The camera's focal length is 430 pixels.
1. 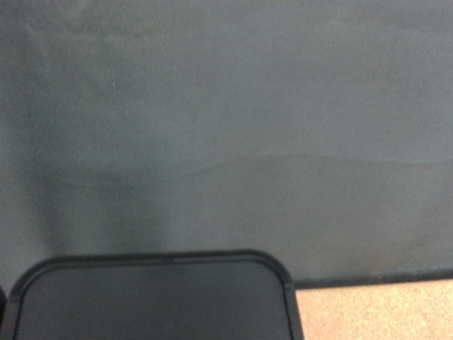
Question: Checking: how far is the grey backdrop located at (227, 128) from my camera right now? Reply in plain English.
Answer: The distance from the camera to the grey backdrop located at (227, 128) is 346 millimeters.

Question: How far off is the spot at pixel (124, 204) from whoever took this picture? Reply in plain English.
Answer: The depth of the spot at pixel (124, 204) is 375 millimeters.

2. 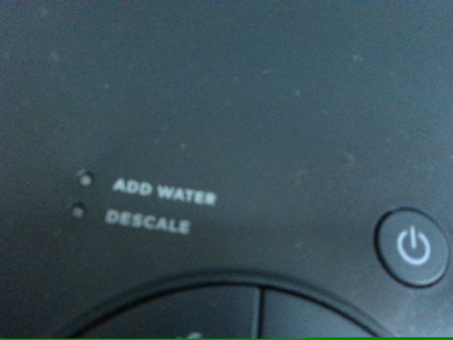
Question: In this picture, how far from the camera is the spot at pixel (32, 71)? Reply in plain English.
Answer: From the viewpoint of this photo, the spot at pixel (32, 71) is 67 millimeters away.

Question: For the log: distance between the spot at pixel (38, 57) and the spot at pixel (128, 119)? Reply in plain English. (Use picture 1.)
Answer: In the real scene, the spot at pixel (38, 57) and the spot at pixel (128, 119) are separated by 69 millimeters, point to point.

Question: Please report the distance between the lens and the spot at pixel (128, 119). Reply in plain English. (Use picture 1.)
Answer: The distance between the camera and the spot at pixel (128, 119) comes out to 312 millimeters.

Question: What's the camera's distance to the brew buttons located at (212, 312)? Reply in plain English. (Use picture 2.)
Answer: The range from the camera to the brew buttons located at (212, 312) is 57 millimeters.

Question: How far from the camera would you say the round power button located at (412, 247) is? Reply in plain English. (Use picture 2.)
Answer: Along the camera's viewing axis, the round power button located at (412, 247) is 67 millimeters out.

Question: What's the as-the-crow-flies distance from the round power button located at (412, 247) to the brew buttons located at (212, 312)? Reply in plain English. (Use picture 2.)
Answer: Going straight from the round power button located at (412, 247) to the brew buttons located at (212, 312) covers 33 millimeters.

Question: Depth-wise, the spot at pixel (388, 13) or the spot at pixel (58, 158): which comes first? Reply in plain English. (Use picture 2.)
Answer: Between the spot at pixel (388, 13) and the spot at pixel (58, 158), the one that comes first in depth is the spot at pixel (58, 158).

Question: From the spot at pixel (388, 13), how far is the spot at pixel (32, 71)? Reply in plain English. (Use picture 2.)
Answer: From the spot at pixel (388, 13) to the spot at pixel (32, 71) it is 66 millimeters.

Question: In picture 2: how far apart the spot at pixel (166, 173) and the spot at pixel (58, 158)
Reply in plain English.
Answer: A straight line from the spot at pixel (166, 173) to the spot at pixel (58, 158) would be 15 millimeters long.

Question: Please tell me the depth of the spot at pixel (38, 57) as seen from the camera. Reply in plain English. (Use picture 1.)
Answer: The estimated depth of the spot at pixel (38, 57) from the camera is 271 millimeters.

